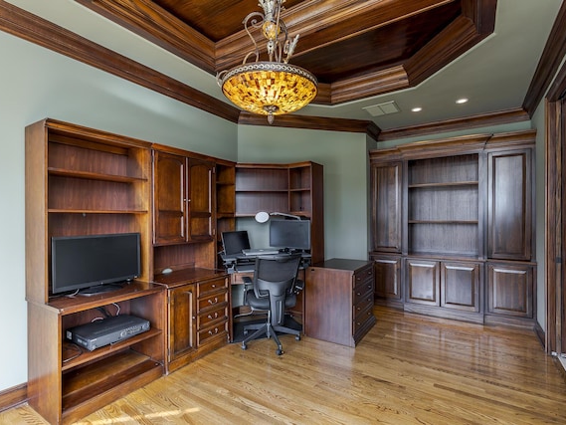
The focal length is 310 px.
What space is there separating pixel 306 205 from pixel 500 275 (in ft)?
8.15

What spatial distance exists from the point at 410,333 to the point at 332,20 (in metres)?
3.19

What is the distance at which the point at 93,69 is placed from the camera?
8.64 ft

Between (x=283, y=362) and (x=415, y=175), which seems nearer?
(x=283, y=362)

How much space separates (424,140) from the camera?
434 centimetres

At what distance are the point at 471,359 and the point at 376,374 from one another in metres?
0.99

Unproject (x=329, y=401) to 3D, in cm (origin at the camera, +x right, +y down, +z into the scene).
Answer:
(34, 136, 221)

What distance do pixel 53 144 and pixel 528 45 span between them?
3.79 metres

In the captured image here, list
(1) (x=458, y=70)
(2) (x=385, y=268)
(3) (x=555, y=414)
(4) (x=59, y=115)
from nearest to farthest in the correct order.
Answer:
(3) (x=555, y=414)
(4) (x=59, y=115)
(1) (x=458, y=70)
(2) (x=385, y=268)

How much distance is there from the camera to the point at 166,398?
2.29 m

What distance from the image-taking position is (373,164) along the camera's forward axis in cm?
451

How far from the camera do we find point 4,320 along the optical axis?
2163mm

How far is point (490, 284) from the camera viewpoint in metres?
3.72

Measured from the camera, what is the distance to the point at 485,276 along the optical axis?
12.3 feet

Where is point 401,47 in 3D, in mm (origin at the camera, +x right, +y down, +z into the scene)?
(1098, -1528, 2841)

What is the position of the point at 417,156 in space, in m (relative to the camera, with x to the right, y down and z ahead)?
(1.83, -0.76, 4.16)

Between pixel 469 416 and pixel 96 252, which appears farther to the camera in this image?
pixel 96 252

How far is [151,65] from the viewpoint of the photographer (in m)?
2.87

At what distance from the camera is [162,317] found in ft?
8.59

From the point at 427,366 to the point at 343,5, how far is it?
2993 mm

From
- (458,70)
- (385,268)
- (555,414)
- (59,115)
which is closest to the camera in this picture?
(555,414)

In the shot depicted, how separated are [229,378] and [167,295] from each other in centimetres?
86

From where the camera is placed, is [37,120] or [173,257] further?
[173,257]
